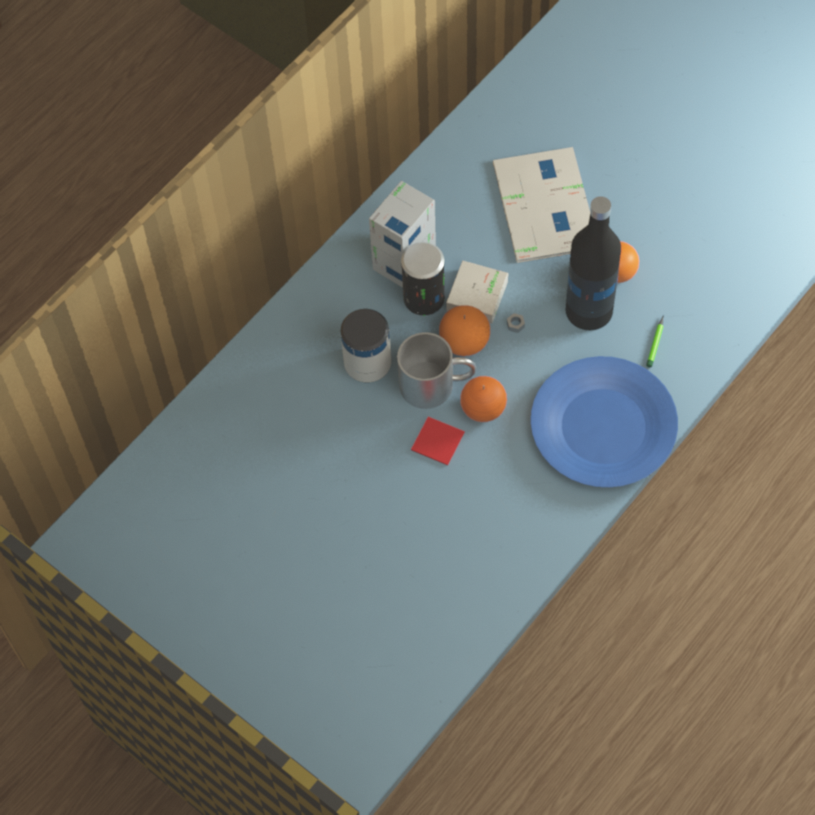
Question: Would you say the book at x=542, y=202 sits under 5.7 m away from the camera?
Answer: yes

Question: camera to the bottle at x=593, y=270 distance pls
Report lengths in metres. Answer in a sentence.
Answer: The camera is 2.90 m from the bottle at x=593, y=270.

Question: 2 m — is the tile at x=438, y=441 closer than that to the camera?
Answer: no

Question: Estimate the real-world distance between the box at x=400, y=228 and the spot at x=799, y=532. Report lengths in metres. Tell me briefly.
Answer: Just about 1.19 m.

